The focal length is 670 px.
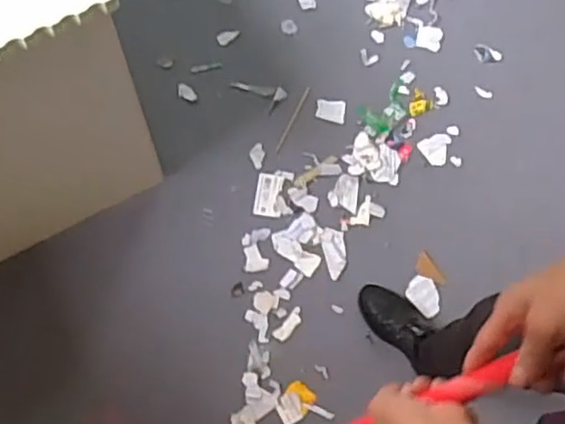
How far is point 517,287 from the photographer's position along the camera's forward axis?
18.75 inches

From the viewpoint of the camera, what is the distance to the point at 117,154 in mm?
1380

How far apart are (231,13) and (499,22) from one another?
0.681 meters

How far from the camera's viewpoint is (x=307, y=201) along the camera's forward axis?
4.913ft

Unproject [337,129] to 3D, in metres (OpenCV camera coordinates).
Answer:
(0.129, -0.191, 1.575)

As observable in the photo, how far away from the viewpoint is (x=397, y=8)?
67.42 inches

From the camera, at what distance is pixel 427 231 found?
58.51 inches

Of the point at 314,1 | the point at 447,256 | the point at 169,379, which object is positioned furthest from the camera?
the point at 314,1

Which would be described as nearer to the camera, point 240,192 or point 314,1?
point 240,192

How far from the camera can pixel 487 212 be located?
1.509m

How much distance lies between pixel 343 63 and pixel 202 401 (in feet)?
2.833

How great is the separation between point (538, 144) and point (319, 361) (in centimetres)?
74.2

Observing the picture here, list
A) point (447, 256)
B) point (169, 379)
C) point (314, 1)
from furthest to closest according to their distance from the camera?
point (314, 1) > point (447, 256) > point (169, 379)

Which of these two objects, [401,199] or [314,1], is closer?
[401,199]

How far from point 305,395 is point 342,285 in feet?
0.808

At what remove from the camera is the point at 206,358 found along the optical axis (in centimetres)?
136.2

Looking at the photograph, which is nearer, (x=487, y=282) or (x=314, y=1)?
(x=487, y=282)

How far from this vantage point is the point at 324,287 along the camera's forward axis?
1.426 metres

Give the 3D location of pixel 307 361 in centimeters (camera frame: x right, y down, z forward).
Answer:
(5.1, 30.9, 136.4)

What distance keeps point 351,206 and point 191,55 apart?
1.752 ft

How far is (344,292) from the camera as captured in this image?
1424 mm

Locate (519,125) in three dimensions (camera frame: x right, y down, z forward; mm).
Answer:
(571, -207, 1612)

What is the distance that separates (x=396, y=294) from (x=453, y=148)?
0.380 metres
